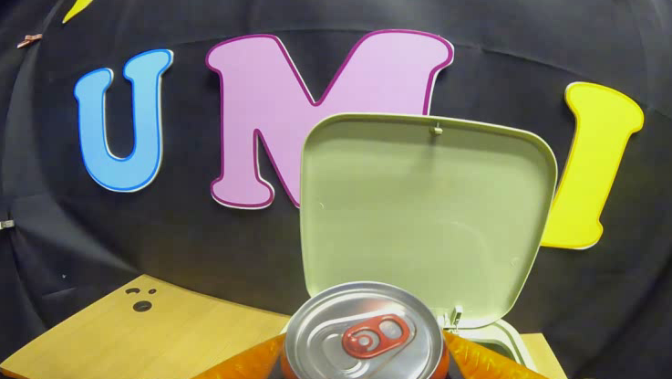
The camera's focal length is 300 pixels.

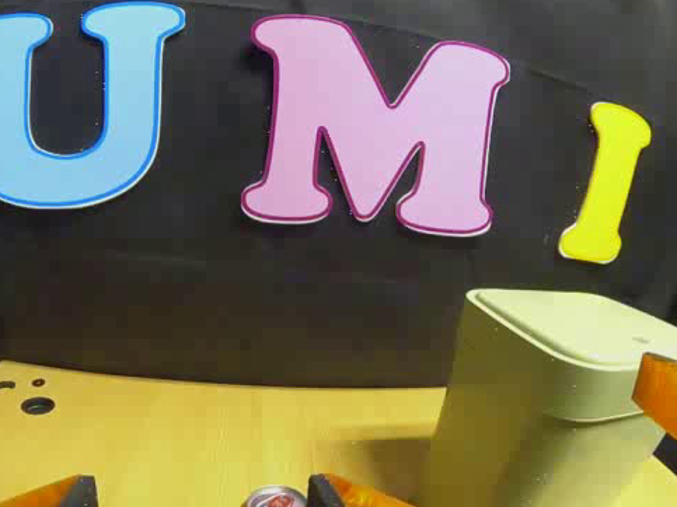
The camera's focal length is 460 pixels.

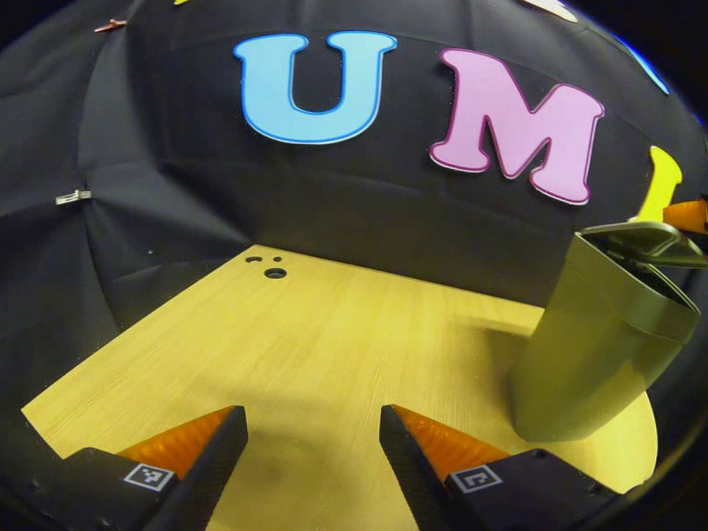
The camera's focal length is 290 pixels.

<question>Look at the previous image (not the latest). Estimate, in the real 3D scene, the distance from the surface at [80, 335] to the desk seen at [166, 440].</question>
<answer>22.7 cm.</answer>
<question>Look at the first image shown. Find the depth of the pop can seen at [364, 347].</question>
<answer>8.2 cm.</answer>
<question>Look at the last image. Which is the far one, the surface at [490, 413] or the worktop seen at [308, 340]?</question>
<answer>The worktop seen at [308, 340].</answer>
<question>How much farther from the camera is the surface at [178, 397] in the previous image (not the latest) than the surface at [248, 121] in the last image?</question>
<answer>9.0 cm.</answer>
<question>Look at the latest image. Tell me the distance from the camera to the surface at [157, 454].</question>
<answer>7.0 cm.</answer>
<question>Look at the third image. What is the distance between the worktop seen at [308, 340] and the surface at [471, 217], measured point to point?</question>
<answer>42.6 cm.</answer>
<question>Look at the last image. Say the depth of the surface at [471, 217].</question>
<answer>56.3 cm.</answer>
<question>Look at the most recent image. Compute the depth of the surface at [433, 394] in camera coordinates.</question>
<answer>37.2 cm.</answer>
